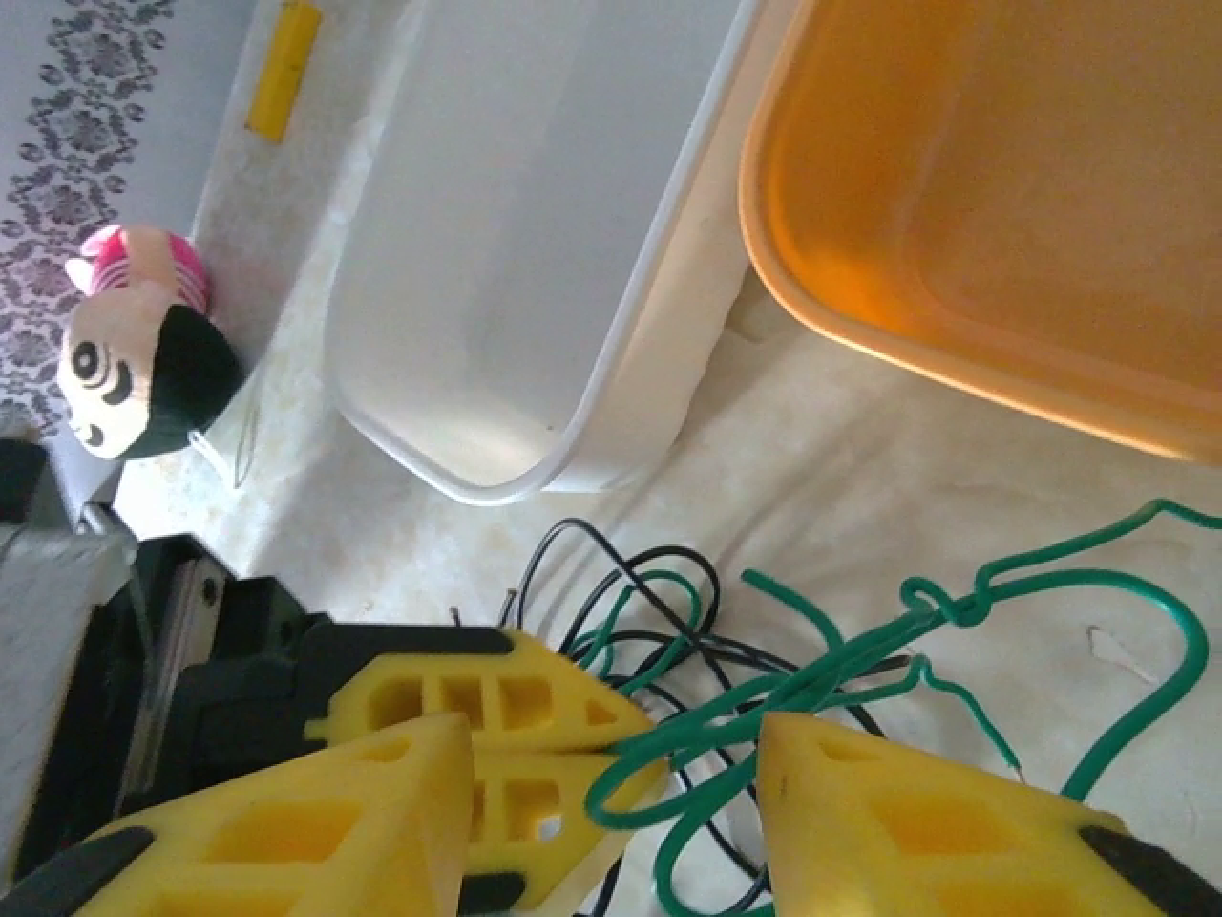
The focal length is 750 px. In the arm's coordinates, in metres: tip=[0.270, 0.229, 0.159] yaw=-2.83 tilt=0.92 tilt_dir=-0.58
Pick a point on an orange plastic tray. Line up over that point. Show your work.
Orange plastic tray: pixel (982, 190)
Where the gripper would land: (956, 684)
Offset right in the picture ≈ 0.022 m
Offset up in the picture ≈ 0.138 m
Picture right, in the arm's axes = (cos(yaw), sin(yaw)) = (cos(-2.83), sin(-2.83)) = (-0.952, -0.307)
Picture up, in the arm's axes = (-sin(yaw), cos(yaw)) = (0.307, -0.952)
Move = offset right · picture right + offset up · picture up = 0.022 · (-0.952, -0.307) + 0.138 · (0.307, -0.952) = (0.021, -0.138) m
New position = tip + move = (0.270, 0.229) + (0.021, -0.138) = (0.291, 0.091) m
Length of the move = √(0.021² + (-0.138)²) = 0.140 m
Lined up to begin with (within 0.02 m)? 0.140 ≥ 0.02, so no
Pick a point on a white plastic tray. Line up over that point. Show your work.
White plastic tray: pixel (545, 258)
Where the gripper would land: (956, 684)
Offset right in the picture ≈ -0.151 m
Offset up in the picture ≈ 0.173 m
Picture right, in the arm's axes = (cos(yaw), sin(yaw)) = (cos(-2.83), sin(-2.83)) = (-0.952, -0.307)
Picture up, in the arm's axes = (-sin(yaw), cos(yaw)) = (0.307, -0.952)
Move = offset right · picture right + offset up · picture up = -0.151 · (-0.952, -0.307) + 0.173 · (0.307, -0.952) = (0.197, -0.118) m
New position = tip + move = (0.270, 0.229) + (0.197, -0.118) = (0.467, 0.111) m
Length of the move = √(0.197² + (-0.118)²) = 0.230 m
Lined up to begin with (within 0.02 m)? 0.230 ≥ 0.02, so no
